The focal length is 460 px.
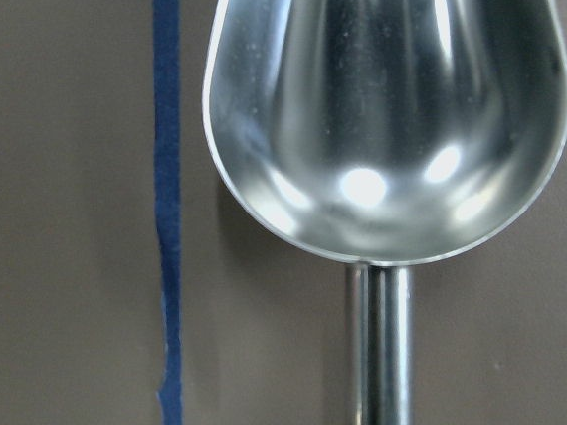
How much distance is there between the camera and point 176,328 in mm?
177

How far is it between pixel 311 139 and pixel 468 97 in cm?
5.2

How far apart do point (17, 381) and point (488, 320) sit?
0.602ft

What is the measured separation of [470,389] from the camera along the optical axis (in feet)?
0.553

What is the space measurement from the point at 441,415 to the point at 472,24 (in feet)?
0.455

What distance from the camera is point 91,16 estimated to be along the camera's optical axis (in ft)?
0.571

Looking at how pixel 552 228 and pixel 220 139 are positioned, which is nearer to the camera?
pixel 220 139

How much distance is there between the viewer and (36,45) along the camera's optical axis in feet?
0.579

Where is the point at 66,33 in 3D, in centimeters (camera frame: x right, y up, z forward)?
(-8.1, 6.7, 17.5)

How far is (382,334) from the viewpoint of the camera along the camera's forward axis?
16.3 centimetres

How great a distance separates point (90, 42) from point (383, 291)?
142 millimetres

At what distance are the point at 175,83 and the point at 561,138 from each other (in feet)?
0.433

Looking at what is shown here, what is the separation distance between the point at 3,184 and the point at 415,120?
155 mm

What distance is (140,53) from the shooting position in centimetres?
17.3

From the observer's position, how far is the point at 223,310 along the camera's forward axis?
0.573 ft

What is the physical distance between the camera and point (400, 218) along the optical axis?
5.64 inches

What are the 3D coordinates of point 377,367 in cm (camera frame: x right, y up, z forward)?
(3.4, -5.6, 16.3)

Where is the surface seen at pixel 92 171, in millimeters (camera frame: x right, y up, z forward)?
(-73, 16, 177)

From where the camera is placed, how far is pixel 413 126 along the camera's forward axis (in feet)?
0.489
